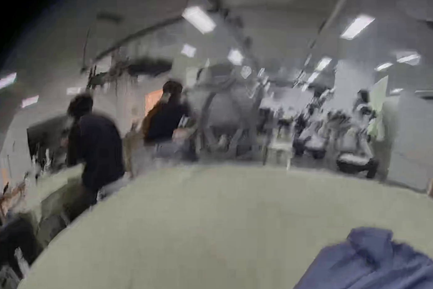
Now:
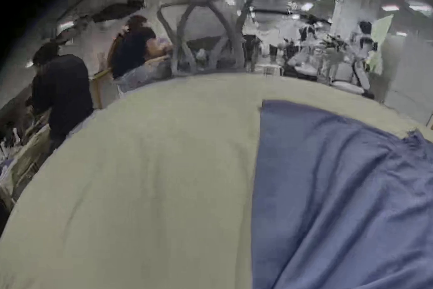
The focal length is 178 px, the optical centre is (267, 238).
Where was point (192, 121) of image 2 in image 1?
[215, 234]
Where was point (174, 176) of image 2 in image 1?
out of view
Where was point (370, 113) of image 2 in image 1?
[366, 205]
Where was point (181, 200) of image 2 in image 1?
out of view
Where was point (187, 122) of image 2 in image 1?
[211, 234]
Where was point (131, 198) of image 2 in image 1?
out of view
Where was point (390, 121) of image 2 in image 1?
[385, 208]
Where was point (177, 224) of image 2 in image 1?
out of view
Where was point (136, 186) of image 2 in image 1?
out of view
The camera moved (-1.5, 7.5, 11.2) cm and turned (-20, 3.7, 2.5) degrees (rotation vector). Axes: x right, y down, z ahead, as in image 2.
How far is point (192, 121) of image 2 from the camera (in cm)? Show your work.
Same point in image 1: (215, 234)
Lens distortion: too large to triangulate
Depth: about 26.7 cm
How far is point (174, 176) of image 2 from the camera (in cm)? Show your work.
Same point in image 1: out of view, so can't triangulate
Depth: about 18.2 cm
